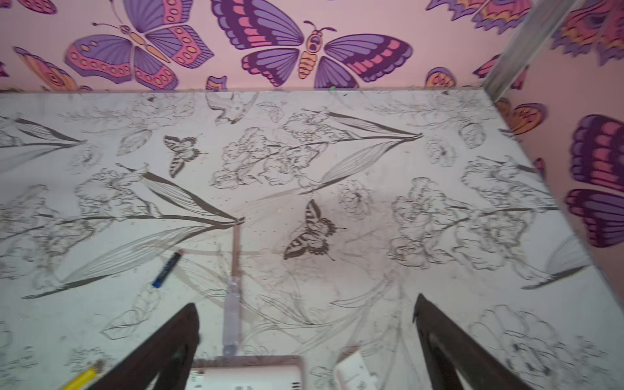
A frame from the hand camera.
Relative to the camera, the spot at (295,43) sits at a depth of 42.7 cm.
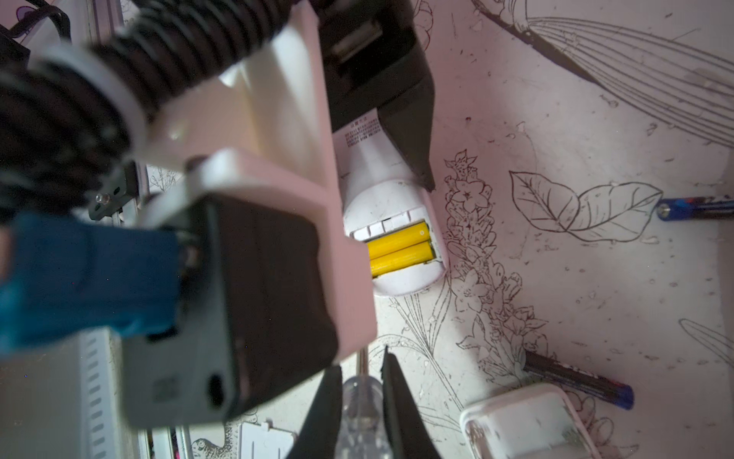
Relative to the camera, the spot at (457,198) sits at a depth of 16.0 cm.
